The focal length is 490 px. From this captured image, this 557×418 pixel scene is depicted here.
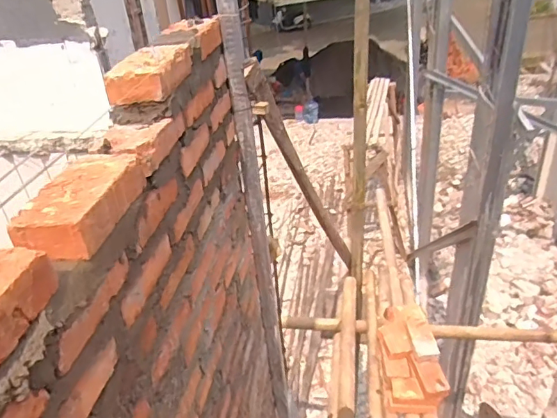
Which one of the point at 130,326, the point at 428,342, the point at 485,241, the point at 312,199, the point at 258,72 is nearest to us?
the point at 130,326

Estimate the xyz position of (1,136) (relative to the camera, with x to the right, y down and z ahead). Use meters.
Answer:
(-1.336, -0.348, 2.369)

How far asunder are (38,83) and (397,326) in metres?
1.888

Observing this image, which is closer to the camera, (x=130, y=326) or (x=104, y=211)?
(x=104, y=211)

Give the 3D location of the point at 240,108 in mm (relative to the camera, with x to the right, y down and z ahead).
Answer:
(-78, -206, 1003)

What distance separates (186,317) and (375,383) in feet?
3.852

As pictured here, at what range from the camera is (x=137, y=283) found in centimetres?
58.8

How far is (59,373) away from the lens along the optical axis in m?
0.432

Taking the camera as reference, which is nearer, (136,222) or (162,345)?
(136,222)

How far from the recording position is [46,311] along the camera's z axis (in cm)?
41.8

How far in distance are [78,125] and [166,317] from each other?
6.140 feet

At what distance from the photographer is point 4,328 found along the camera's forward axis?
371 mm

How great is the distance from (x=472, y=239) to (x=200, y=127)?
6.303ft

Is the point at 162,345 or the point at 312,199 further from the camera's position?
the point at 312,199

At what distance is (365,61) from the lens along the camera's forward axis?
1634 mm

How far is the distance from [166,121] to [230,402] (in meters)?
0.595

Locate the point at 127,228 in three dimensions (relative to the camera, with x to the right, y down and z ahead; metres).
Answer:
(-0.171, 0.022, 0.553)

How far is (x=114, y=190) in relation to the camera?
0.524 meters

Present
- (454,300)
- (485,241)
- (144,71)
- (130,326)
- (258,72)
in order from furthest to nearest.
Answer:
(454,300), (485,241), (258,72), (144,71), (130,326)

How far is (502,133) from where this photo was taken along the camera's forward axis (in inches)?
82.69

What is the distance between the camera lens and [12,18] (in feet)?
6.913

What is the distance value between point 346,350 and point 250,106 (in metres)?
1.139

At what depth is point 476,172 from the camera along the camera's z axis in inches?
90.39
